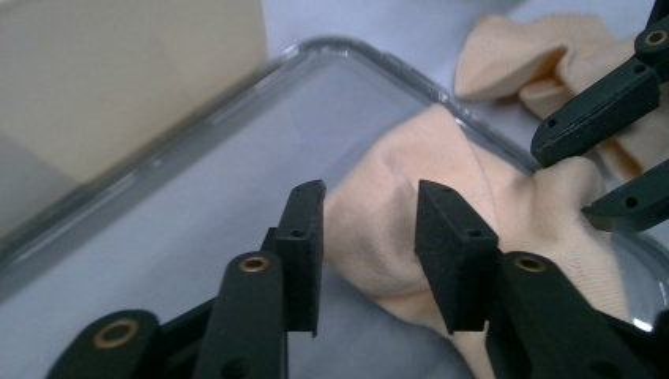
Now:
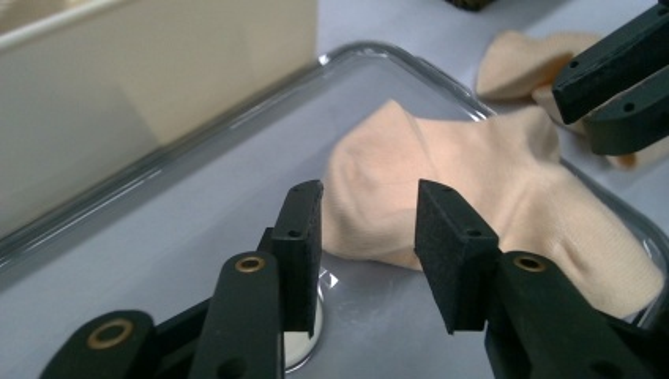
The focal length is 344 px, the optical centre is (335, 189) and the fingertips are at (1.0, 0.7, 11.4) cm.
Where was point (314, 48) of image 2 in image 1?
[264, 49]
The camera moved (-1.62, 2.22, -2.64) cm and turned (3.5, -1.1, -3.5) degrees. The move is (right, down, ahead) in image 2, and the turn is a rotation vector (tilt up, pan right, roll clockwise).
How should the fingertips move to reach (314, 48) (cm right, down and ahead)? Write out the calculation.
In image 1: (264, 49)
Lens distortion: small
Corrected for the turn = (264, 49) rotated by (-3.5, 1.1, 3.5) degrees = (280, 70)
Disparity in x = 280 - 314 = -34 px
Pixels from centre = 280 - 335 = -55 px
Depth = (focal length × move right - pixels from centre × move ahead) / disparity = (344 × (-1.62) - (-55) × (-2.64)) / (-34) = (-557.28 - 145.2) / (-34) = -702.48 / (-34) = 20.7 cm
Right of the camera = (x - centre x) × depth / focal length = (314 - 335) × 20.7 / 344 = -1.3 cm
Down from the camera = (y - centre y) × depth / focal length = (48 - 189) × 20.7 / 344 = -8.5 cm
From the fingertips = (right, down, depth) - fingertips = (-1.3, -8.5, 20.7) - (1.0, 0.7, 11.4) = (-2.3, -9.2, 9.3) cm
If I closed now, would that point be between the fingertips? no
